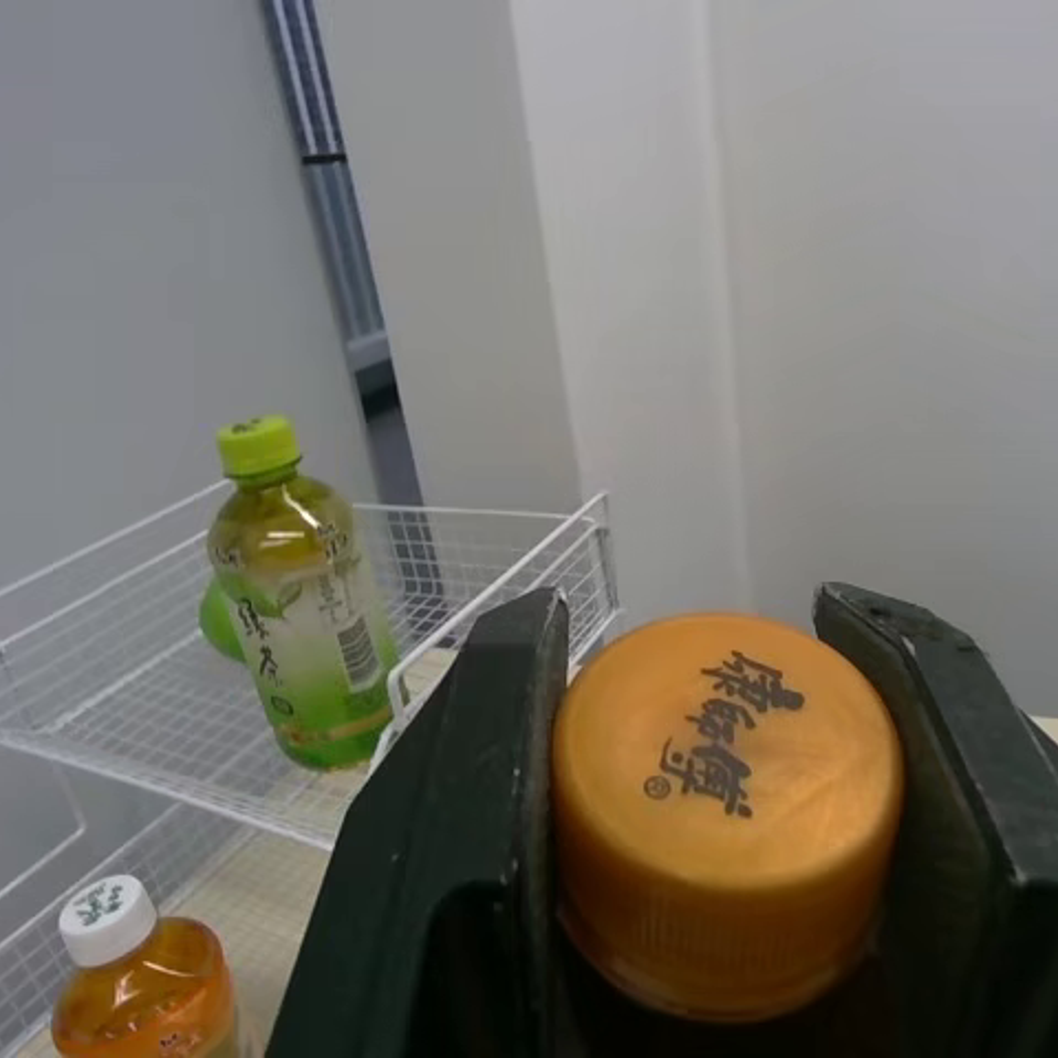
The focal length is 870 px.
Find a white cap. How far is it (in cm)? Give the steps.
Position in the image: (106, 922)
Edges: (90, 887), (124, 954)
Apparent span = √((124 − 90)² + (954 − 887)²) = 75 px
Physical span ≈ 2.9 cm
Distance = focal length × physical span / apparent span = 870 × 2.9 / 75 = 33.6 cm
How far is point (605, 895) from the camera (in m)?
0.07
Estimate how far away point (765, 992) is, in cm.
6.8
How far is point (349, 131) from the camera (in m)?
0.80
